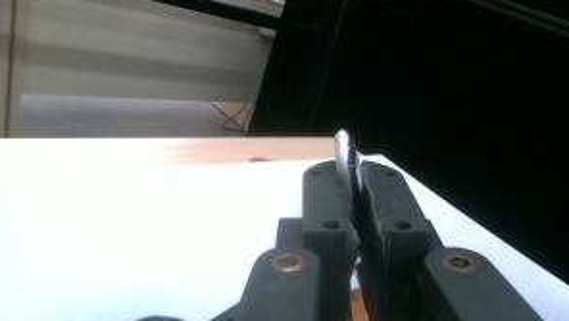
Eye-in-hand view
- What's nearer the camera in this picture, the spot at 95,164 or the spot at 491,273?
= spot at 491,273
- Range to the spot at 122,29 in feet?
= 4.6
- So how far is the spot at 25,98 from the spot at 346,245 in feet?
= 5.3
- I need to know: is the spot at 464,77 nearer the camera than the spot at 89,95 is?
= Yes.
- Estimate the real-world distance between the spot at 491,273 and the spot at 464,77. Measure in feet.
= 4.4
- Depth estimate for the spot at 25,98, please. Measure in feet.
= 4.7
